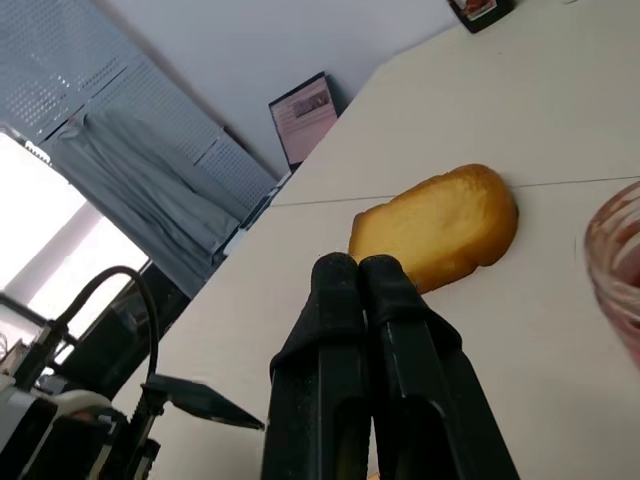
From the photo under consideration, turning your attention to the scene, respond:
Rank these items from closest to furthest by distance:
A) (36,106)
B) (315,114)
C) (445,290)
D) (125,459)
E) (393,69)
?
1. (125,459)
2. (445,290)
3. (393,69)
4. (315,114)
5. (36,106)

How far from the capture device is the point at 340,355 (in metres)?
0.062

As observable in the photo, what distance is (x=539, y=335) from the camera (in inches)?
7.81

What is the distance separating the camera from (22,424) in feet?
0.527

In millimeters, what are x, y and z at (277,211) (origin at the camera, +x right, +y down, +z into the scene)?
(-58, -45, 612)

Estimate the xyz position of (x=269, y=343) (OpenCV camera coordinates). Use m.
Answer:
(-0.042, 0.096, 0.368)

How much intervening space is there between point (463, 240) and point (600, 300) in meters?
0.137

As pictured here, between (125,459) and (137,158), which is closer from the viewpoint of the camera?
(125,459)

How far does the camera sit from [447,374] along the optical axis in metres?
0.064

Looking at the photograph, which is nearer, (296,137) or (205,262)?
(296,137)

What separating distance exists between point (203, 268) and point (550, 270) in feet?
4.082

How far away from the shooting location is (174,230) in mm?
1293

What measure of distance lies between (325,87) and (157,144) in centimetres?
65.3

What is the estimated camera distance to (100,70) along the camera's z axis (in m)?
1.221

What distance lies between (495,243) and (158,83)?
52.98 inches

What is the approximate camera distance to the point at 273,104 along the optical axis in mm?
1116

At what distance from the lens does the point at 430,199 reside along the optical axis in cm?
30.9

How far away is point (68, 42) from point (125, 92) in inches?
7.89

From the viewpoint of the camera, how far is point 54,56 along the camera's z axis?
1165 millimetres

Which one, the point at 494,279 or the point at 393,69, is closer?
the point at 494,279

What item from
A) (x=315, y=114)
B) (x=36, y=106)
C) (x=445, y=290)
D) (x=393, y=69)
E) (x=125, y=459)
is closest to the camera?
(x=125, y=459)

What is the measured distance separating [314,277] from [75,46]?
145.2 centimetres

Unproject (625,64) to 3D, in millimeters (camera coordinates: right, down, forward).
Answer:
(232, -132, 292)
